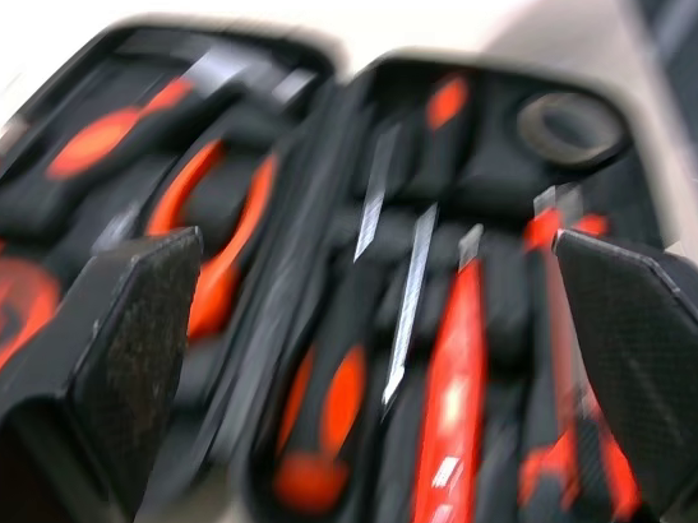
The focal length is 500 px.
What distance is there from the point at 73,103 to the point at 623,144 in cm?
26.9

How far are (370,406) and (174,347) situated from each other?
0.100 m

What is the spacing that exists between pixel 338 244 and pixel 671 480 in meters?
0.156

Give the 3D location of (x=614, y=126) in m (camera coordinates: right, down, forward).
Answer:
(0.131, -0.066, 0.245)

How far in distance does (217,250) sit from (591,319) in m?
0.153

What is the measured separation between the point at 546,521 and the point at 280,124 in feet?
0.646

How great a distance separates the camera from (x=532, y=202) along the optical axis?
0.223 metres

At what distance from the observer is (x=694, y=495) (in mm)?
62

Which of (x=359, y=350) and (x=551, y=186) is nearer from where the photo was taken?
(x=359, y=350)

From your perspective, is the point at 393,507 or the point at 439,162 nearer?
the point at 393,507

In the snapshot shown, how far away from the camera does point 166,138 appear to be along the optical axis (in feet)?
0.778

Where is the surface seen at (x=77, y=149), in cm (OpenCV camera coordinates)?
(-12.3, -5.0, 22.7)

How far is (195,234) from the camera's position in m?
0.097

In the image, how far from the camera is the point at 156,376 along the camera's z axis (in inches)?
2.92

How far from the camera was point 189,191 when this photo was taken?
21.7cm

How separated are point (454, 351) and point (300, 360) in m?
0.056

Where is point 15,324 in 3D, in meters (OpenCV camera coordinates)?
(-0.119, 0.023, 0.177)

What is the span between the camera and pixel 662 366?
66 millimetres

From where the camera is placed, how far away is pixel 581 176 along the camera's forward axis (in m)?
0.235

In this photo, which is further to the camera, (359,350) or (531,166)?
(531,166)

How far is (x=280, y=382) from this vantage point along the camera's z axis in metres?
0.174
